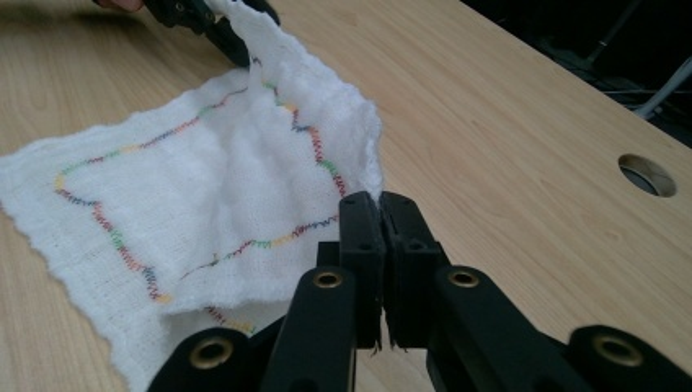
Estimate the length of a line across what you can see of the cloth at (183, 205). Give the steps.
True span ~ 17.4 cm
Endpoints: (67, 290), (348, 85)
Span in the image = sqrt((348 - 67)**2 + (290 - 85)**2) = 348 px
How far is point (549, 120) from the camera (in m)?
0.34
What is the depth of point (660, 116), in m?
1.65
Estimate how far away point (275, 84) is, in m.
0.20
